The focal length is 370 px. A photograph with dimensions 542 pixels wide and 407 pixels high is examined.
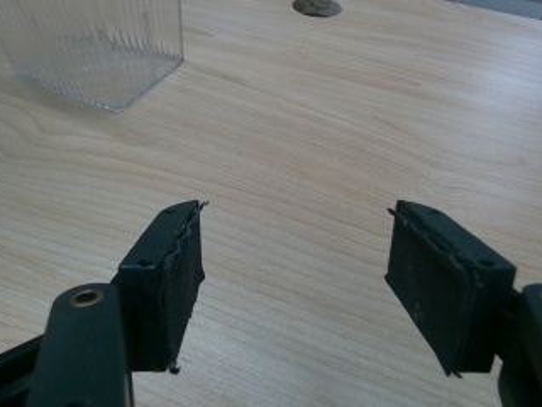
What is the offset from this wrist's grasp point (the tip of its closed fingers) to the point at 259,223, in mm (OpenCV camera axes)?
(-13, 4, 80)

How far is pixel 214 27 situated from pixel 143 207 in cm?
20.8

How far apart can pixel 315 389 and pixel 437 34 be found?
0.333 metres

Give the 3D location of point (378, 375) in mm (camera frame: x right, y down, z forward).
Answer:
(43, 69, 147)

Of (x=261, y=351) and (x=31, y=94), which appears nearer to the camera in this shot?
(x=261, y=351)

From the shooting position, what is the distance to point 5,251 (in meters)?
0.171

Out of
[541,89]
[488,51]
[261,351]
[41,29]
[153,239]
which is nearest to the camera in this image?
[153,239]

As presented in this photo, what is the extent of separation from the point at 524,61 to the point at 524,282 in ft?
0.767

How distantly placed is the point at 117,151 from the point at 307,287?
0.138m

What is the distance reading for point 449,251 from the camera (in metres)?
0.079

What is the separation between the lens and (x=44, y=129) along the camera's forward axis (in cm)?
22.8

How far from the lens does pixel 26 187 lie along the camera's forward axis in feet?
0.648

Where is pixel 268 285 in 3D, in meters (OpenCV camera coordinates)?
(-0.001, 0.038, 0.170)

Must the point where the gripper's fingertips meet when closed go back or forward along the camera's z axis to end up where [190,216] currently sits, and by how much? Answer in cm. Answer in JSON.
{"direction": "back", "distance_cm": 2.1}

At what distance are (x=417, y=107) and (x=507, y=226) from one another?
10.7cm

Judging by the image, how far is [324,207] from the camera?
0.201 metres

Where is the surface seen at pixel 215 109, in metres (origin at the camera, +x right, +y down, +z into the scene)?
(-0.038, -0.064, 0.251)

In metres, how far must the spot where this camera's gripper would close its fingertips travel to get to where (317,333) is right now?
0.067

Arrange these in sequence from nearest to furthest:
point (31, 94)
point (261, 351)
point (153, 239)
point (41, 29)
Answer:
point (153, 239), point (261, 351), point (41, 29), point (31, 94)

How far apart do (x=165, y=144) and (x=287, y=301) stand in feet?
0.405

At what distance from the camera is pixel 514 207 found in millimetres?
210

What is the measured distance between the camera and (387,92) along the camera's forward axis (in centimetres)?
27.7

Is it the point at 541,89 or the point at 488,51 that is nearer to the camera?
the point at 541,89

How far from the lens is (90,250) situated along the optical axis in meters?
0.175

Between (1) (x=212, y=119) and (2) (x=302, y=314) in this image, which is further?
(1) (x=212, y=119)

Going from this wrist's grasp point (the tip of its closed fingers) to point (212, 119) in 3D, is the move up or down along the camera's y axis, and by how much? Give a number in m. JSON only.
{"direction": "up", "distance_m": 0.062}

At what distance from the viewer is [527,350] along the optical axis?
2.43 inches
